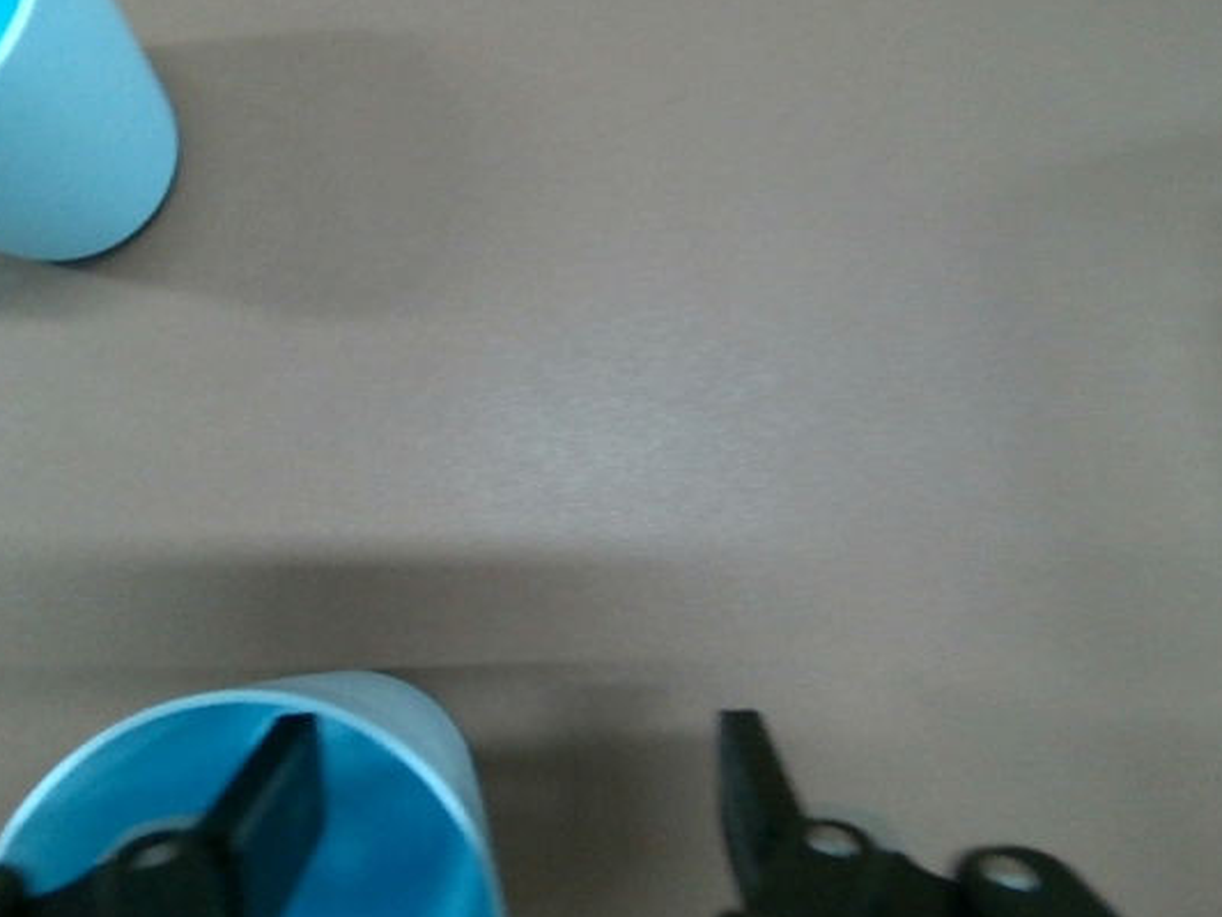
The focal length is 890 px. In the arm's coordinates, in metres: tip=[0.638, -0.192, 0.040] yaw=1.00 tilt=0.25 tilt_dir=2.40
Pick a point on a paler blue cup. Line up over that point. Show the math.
Paler blue cup: pixel (5, 113)
Going straight down, the gripper lands at: (524, 694)
Offset right in the image ≈ -0.088 m
Offset up in the image ≈ 0.111 m
Image right, in the arm's axes = (cos(yaw), sin(yaw)) = (cos(1.00), sin(1.00)) = (0.540, 0.841)
Image up, in the arm's axes = (-sin(yaw), cos(yaw)) = (-0.841, 0.540)
Move = offset right × image right + offset up × image up = -0.088 × (0.540, 0.841) + 0.111 × (-0.841, 0.540) = (-0.141, -0.014) m
New position = tip + move = (0.638, -0.192) + (-0.141, -0.014) = (0.497, -0.206) m
Length of the move = √((-0.141)² + (-0.014)²) = 0.142 m
Already lined up (within 0.02 m)? 0.142 ≥ 0.02, so no
